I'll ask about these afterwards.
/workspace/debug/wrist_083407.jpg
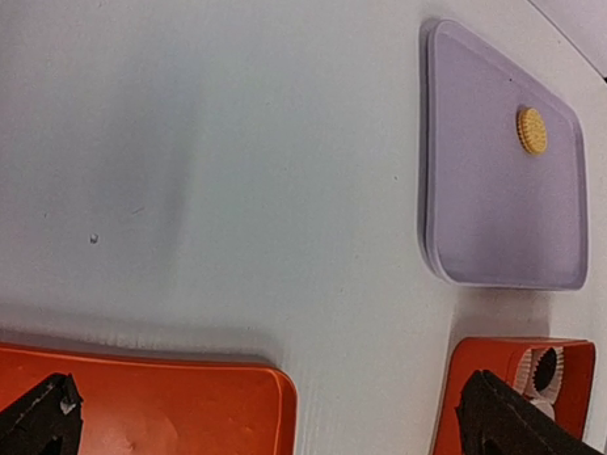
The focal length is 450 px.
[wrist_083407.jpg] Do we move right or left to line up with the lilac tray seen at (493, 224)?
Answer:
Right.
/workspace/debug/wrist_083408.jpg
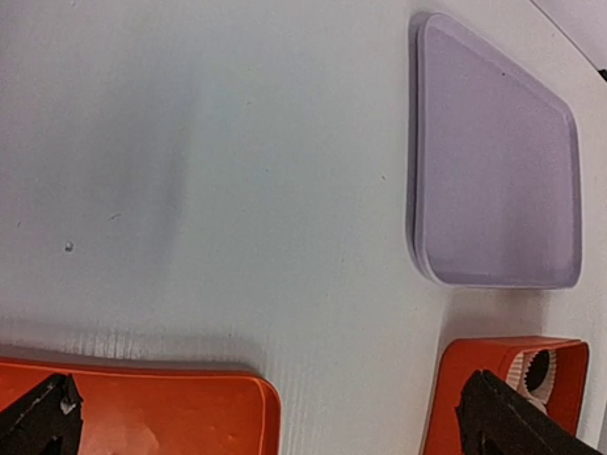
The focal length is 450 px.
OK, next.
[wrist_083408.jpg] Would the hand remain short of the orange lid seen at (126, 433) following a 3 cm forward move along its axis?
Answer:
Yep.
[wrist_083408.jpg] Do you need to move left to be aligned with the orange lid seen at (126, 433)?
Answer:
Yep.
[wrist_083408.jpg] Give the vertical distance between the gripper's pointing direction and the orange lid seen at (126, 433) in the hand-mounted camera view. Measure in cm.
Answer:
Down by 10.8 cm.
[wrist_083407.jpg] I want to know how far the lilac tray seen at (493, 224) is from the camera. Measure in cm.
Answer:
35.2 cm.
